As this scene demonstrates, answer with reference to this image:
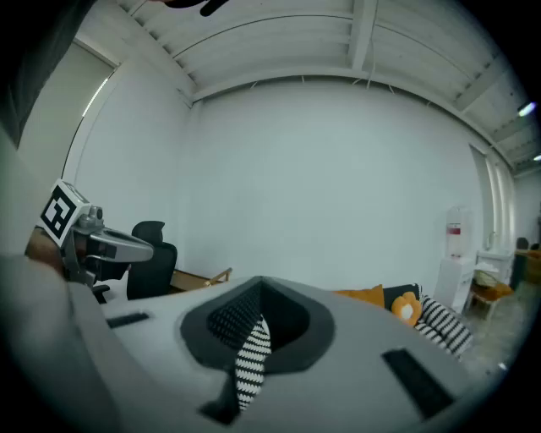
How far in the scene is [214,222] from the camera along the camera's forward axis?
3.746 ft

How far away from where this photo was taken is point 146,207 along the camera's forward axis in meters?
0.947

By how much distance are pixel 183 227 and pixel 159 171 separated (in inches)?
25.63

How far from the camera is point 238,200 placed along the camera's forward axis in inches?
43.51

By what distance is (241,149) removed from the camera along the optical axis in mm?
1149

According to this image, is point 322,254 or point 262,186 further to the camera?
point 262,186

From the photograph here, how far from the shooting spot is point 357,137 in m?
0.915

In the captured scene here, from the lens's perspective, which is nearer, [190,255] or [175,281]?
[175,281]

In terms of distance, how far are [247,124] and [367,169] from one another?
122.1 cm

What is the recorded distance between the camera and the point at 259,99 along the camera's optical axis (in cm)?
116.8

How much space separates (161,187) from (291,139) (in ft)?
4.503

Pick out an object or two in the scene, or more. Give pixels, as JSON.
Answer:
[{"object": "orange flower pillow", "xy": [405, 309]}]

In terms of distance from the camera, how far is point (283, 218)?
100.6 centimetres

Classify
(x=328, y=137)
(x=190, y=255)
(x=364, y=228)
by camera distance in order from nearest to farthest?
1. (x=364, y=228)
2. (x=328, y=137)
3. (x=190, y=255)

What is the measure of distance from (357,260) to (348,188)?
579mm

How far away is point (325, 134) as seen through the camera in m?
0.983

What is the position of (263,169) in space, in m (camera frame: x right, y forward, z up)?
(-0.018, 1.080, 0.402)

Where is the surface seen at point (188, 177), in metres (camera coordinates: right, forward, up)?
(-0.858, 1.268, 0.427)
